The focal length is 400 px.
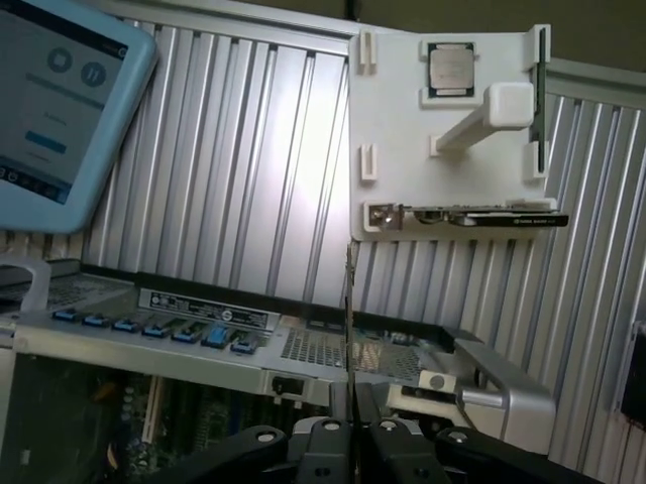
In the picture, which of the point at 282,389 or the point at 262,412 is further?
the point at 262,412

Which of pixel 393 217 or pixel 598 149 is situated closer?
pixel 393 217

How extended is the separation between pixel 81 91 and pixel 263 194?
198mm

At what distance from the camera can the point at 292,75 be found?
1.333 ft

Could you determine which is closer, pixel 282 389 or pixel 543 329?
pixel 282 389

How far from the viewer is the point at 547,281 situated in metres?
0.413

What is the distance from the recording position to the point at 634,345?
0.404m

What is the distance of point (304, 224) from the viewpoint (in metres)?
0.411

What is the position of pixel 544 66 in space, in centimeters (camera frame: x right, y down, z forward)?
(21.1, -17.2, 37.3)

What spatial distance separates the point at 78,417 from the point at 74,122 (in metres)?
0.271

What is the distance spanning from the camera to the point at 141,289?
1.304 ft

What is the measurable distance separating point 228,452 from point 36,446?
11.30 inches

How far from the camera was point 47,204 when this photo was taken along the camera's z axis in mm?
374

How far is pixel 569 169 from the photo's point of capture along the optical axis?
0.409m

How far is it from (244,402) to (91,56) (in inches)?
14.51

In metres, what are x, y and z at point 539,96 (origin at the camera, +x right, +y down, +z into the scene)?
(0.209, -0.145, 0.379)

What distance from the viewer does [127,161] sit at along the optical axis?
1.328 ft
